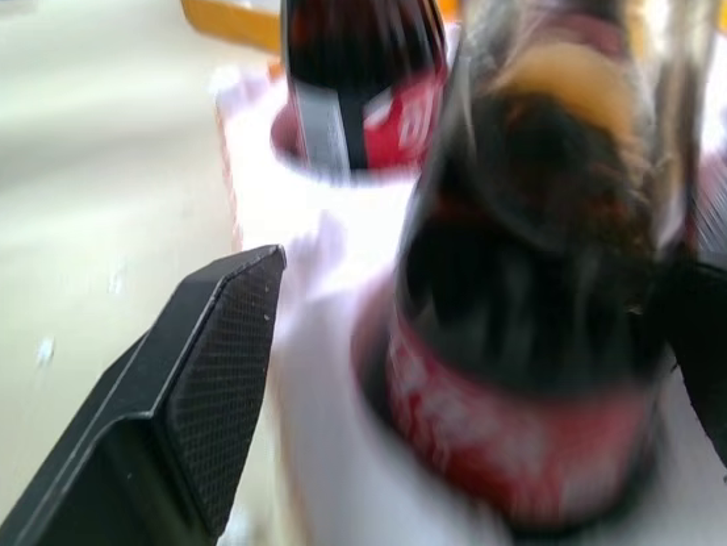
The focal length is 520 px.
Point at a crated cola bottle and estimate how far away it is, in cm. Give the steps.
Position in the image: (362, 29)
Endpoints: (284, 44), (443, 44)
Size in the image = 443 - 284 = 159 px
Real size ≈ 4.8 cm
Distance = focal length × real size / size in the image = 520 × 4.8 / 159 = 15.7 cm
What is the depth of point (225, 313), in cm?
7.1
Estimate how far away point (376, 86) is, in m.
0.15
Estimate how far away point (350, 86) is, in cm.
14.9
